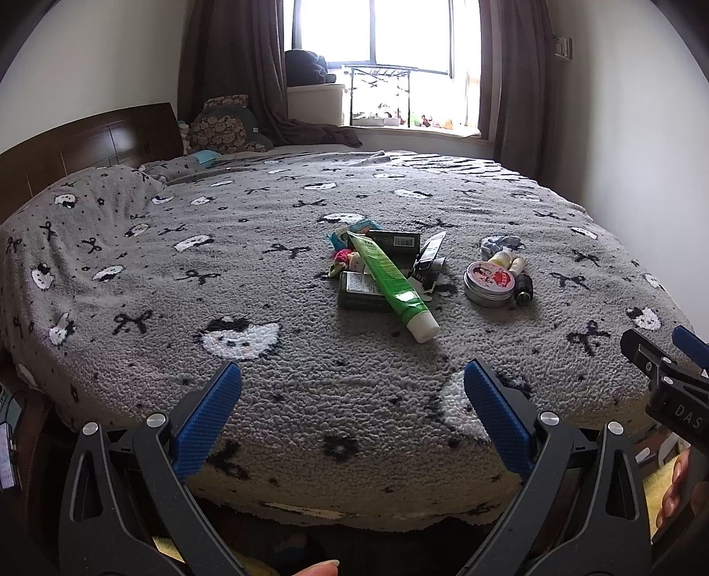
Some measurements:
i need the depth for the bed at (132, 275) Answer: around 38.5 centimeters
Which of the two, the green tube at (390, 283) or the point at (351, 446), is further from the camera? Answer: the green tube at (390, 283)
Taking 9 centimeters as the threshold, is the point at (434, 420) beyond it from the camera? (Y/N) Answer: Y
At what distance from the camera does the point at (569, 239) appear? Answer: around 47.8 centimeters
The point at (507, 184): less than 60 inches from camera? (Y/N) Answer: Y
